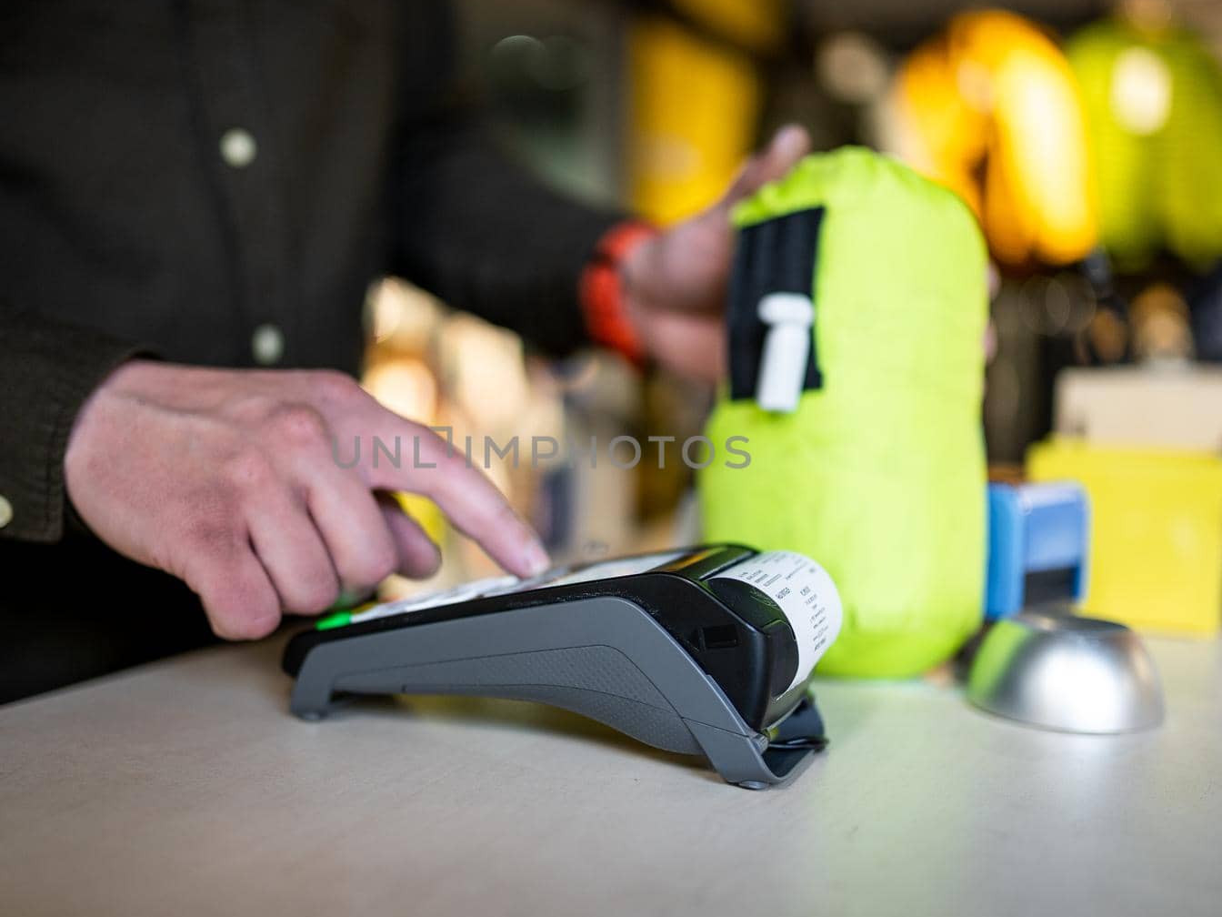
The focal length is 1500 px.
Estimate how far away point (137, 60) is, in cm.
69.1
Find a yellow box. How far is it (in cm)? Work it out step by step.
Pixel: (1149, 530)
Endpoints: (1093, 443), (1212, 632)
Apparent size = √((1212 − 1093)² + (632 − 443)²) = 223 px
Physical size ≈ 10.3 cm
Depth = focal length × physical size ÷ apparent size = 1500 × 10.3 ÷ 223 = 69.3 cm
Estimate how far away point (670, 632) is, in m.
0.485
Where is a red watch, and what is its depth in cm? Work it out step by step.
Pixel: (613, 290)
Endpoints: (610, 348), (615, 226)
Apparent size = √((615 − 610)² + (348 − 226)²) = 122 px
Physical size ≈ 6.6 cm
Depth = focal length × physical size ÷ apparent size = 1500 × 6.6 ÷ 122 = 81.1 cm
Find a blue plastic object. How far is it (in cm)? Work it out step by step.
Pixel: (1035, 547)
Endpoints: (1011, 615), (1051, 482)
Apparent size = √((1051 − 1011)² + (615 − 482)²) = 139 px
Physical size ≈ 5.9 cm
Depth = focal length × physical size ÷ apparent size = 1500 × 5.9 ÷ 139 = 63.7 cm
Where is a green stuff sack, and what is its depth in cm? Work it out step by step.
Pixel: (862, 401)
Endpoints: (840, 152), (887, 676)
Apparent size = √((887 − 840)² + (676 − 152)²) = 526 px
Physical size ≈ 20.5 cm
Depth = focal length × physical size ÷ apparent size = 1500 × 20.5 ÷ 526 = 58.5 cm
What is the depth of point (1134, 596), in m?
0.696
